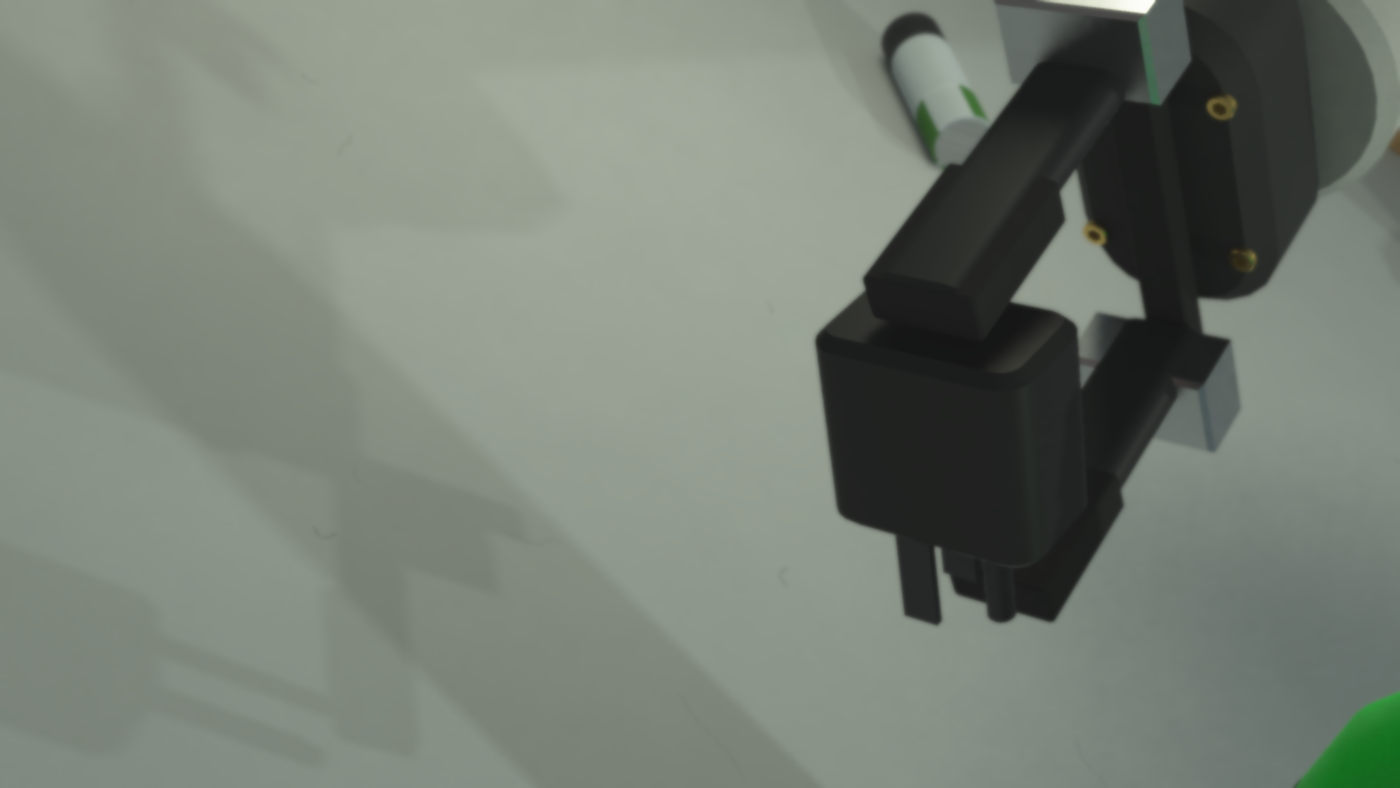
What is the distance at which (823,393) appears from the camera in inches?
12.83

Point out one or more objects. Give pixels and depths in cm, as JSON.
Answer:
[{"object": "charger", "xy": [956, 444], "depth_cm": 31.3}]

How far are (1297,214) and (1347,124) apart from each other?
0.71 inches

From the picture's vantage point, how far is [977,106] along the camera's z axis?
0.678m

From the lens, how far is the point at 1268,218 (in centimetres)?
36.9

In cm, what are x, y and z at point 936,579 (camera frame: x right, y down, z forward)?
(3.8, 3.0, 33.9)

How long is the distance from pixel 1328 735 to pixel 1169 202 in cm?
19.7

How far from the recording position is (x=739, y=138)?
0.634 meters

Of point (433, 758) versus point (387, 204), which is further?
point (387, 204)

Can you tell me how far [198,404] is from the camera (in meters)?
0.427

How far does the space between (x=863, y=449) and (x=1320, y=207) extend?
52.9 centimetres

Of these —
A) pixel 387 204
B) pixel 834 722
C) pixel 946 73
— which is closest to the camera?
pixel 834 722

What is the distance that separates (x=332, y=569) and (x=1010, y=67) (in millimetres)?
161

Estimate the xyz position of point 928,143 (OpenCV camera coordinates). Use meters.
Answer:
(0.073, -0.080, 0.677)

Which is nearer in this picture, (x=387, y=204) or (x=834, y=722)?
(x=834, y=722)

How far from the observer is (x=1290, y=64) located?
14.17 inches

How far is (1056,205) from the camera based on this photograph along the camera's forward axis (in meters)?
0.319

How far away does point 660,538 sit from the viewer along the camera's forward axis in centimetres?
45.8
